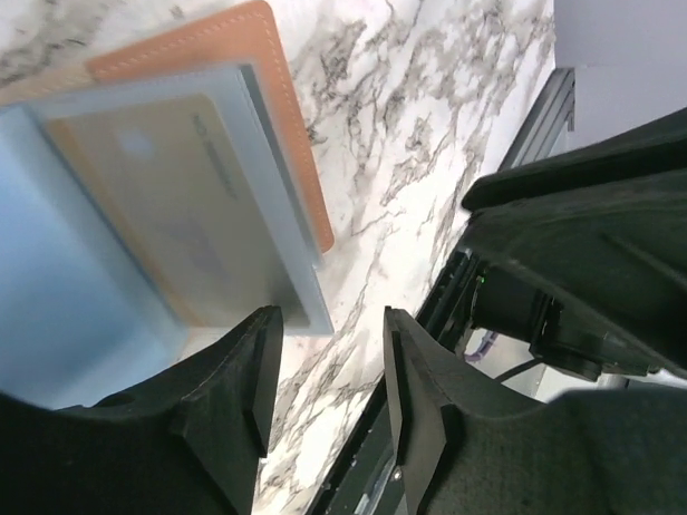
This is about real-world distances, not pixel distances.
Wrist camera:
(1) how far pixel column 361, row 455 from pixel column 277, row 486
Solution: around 9.1 cm
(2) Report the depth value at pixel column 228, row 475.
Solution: around 9.3 cm
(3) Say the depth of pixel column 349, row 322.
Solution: around 27.5 cm
